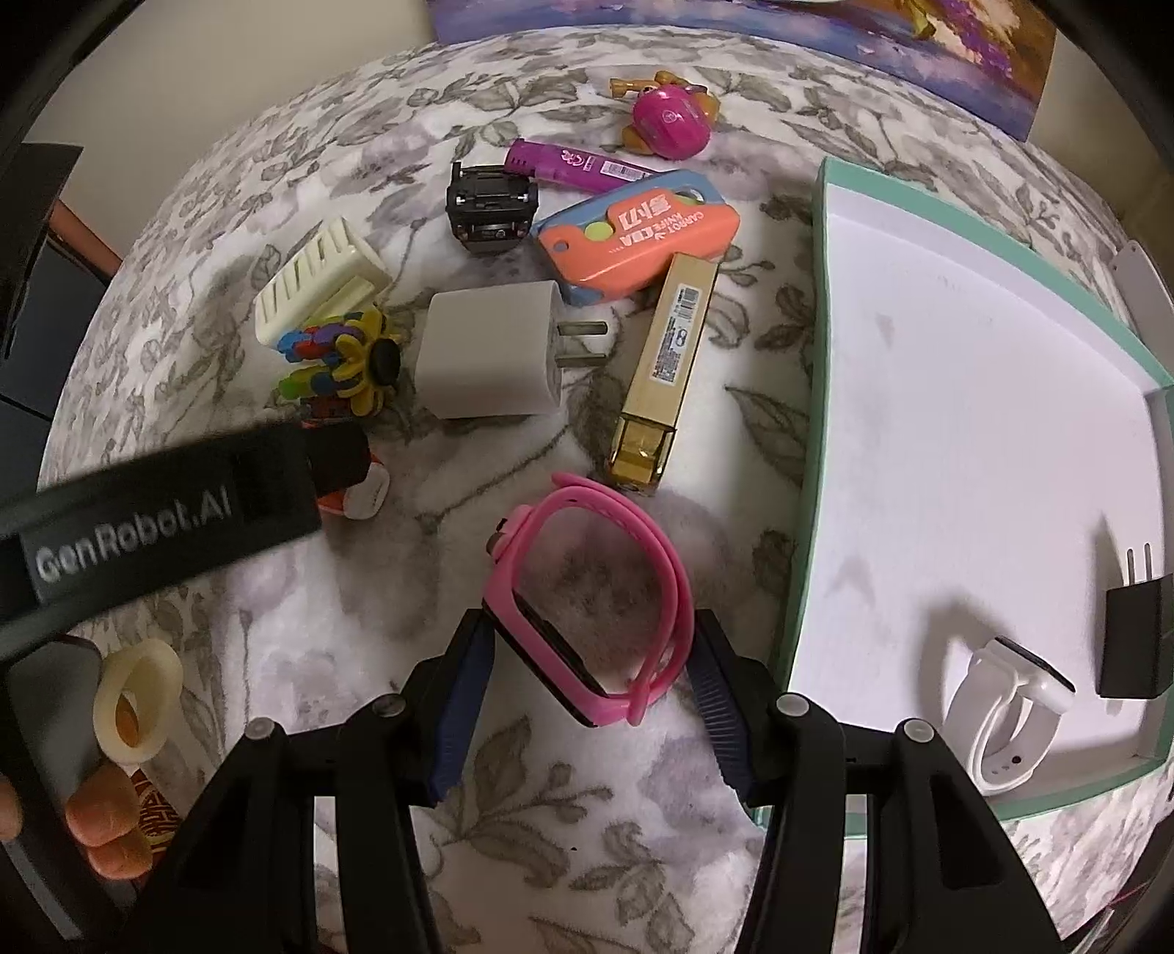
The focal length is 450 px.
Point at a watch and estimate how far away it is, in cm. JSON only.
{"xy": [536, 641], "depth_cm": 10.5}
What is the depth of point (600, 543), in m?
0.133
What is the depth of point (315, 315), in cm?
13.3
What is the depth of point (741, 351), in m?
0.140
